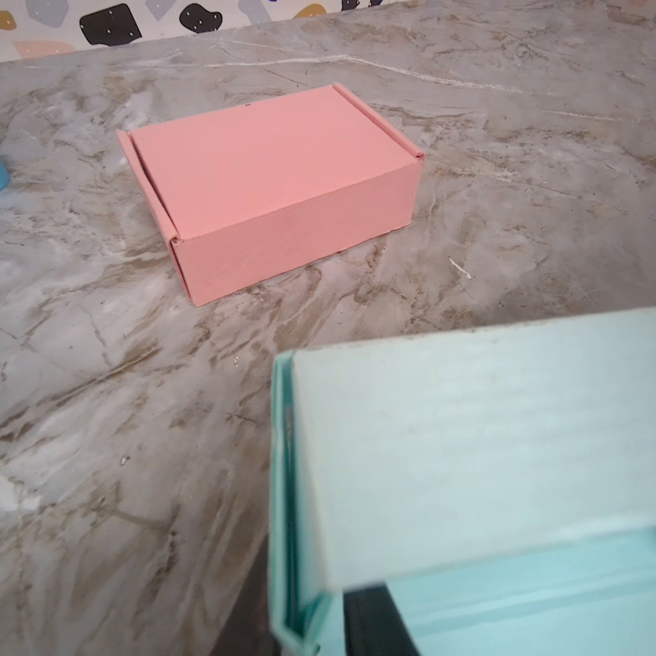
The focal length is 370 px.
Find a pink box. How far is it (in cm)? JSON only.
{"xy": [276, 181], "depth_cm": 19.9}
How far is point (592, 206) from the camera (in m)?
0.262
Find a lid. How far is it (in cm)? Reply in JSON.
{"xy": [236, 162], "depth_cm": 20.7}
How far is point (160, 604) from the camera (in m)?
0.134
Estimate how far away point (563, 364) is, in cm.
6.9
